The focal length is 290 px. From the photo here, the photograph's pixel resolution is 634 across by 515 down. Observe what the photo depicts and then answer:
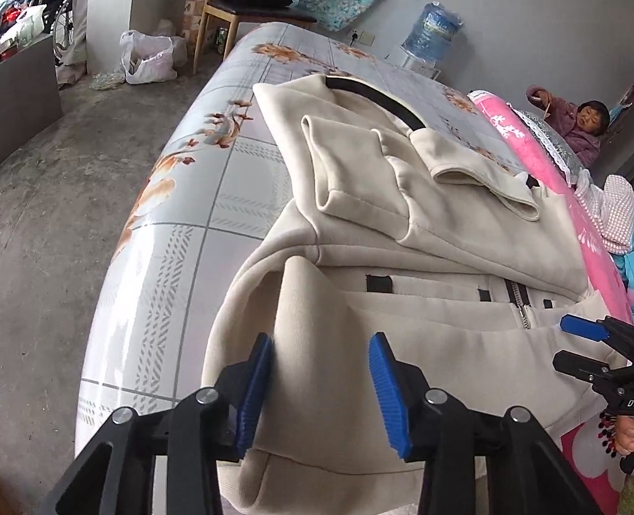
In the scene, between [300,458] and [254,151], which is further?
[254,151]

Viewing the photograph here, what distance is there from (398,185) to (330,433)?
17.4 centimetres

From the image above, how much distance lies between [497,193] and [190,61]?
1636 millimetres

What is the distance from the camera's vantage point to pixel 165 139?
0.852 m

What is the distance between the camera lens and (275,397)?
3.93 inches

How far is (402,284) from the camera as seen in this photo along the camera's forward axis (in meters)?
0.179

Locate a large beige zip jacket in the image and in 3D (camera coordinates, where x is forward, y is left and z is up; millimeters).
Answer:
(411, 219), at (191, -65, 26)

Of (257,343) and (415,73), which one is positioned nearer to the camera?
(257,343)

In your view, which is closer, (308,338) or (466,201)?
(308,338)

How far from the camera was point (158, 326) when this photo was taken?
0.125 meters

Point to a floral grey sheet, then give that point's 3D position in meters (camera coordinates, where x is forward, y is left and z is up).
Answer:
(204,191), at (0.176, 0.073, 0.044)

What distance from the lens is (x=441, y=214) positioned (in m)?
0.219

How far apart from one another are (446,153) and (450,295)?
0.529 feet

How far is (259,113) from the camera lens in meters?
0.245

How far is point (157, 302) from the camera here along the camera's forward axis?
5.16 inches

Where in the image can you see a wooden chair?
(246,12)

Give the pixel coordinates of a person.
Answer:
(581, 120)

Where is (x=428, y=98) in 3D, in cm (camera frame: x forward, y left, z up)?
(48.8, -22.2, 32.1)

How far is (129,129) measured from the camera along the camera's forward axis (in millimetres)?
826

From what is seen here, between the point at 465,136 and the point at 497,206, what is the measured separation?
8.40 inches

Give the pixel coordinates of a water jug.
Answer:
[430,31]

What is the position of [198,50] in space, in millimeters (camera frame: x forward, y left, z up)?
(1088, 589, 1045)
